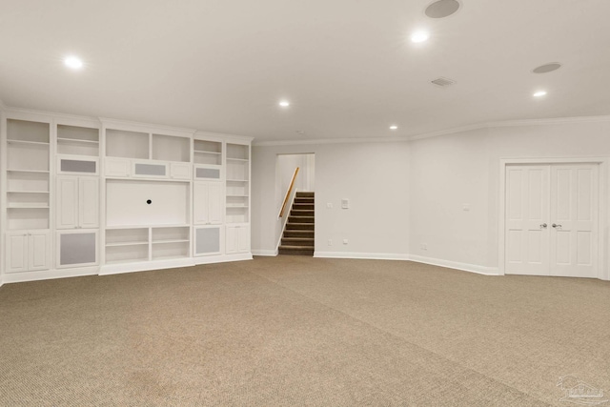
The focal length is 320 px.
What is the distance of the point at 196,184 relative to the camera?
6613 mm

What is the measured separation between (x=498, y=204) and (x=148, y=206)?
6585 millimetres

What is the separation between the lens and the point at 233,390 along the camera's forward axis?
2.16m

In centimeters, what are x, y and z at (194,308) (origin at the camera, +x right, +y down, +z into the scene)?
(-132, 125, 385)

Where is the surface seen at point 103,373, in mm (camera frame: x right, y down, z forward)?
(-1485, 1249, 2375)

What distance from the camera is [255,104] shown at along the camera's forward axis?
4.84m

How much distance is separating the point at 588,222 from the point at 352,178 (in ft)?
14.2

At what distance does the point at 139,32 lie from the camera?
111 inches

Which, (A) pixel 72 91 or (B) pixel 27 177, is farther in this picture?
(B) pixel 27 177

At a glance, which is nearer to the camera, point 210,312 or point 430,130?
point 210,312

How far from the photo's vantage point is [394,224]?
7.23 meters

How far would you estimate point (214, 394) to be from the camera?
2125 millimetres

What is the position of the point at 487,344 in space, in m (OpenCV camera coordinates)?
(1.63, 1.26, 2.87)

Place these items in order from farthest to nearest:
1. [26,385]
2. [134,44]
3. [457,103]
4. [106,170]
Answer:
[106,170] → [457,103] → [134,44] → [26,385]

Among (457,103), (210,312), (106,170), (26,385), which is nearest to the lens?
(26,385)

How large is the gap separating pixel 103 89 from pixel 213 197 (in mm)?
3032

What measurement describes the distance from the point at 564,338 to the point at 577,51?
2736 mm

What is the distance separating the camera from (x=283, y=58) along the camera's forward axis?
10.8 ft

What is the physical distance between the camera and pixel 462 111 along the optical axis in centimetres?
519

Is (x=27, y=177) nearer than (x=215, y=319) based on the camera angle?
No

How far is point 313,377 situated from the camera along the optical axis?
91.5 inches

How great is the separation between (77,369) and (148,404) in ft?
2.76

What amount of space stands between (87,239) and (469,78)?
6374 millimetres
